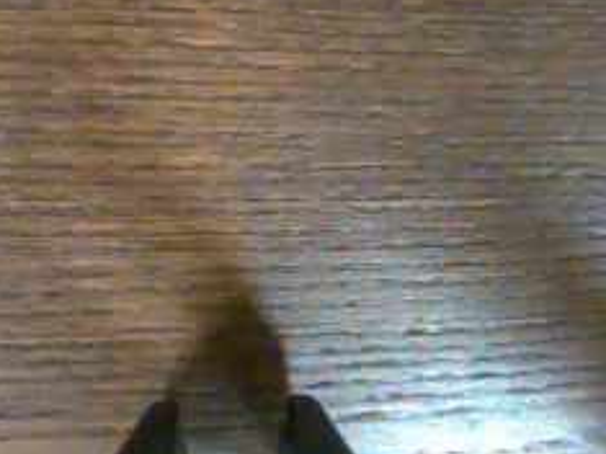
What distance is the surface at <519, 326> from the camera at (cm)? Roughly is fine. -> 11
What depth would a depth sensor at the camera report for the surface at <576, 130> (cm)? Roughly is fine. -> 10
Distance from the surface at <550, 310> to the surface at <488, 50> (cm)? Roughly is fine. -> 3
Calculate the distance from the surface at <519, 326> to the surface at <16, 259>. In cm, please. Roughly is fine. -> 6
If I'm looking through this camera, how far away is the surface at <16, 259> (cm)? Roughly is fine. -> 9
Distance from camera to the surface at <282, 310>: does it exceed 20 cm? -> no
